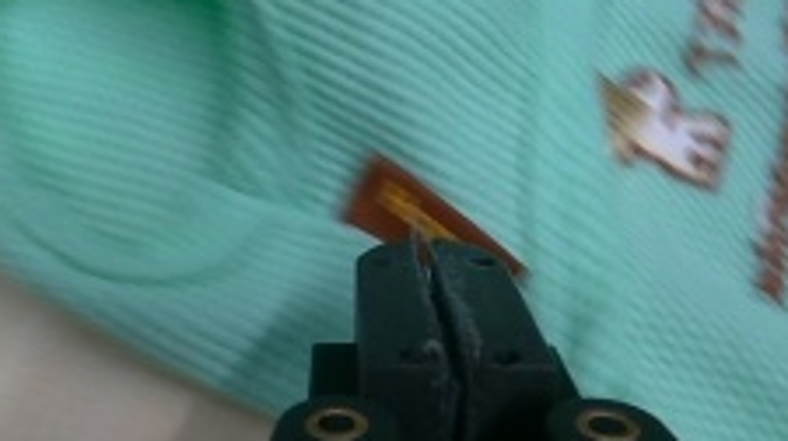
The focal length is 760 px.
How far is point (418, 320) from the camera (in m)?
0.084
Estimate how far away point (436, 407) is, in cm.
7.7
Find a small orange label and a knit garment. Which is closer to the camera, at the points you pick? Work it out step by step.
Small orange label: pixel (397, 208), depth: about 11.7 cm
Knit garment: pixel (716, 54), depth: about 15.2 cm
Depths: 11.7 < 15.2
Closer: small orange label
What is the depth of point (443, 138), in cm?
12.0
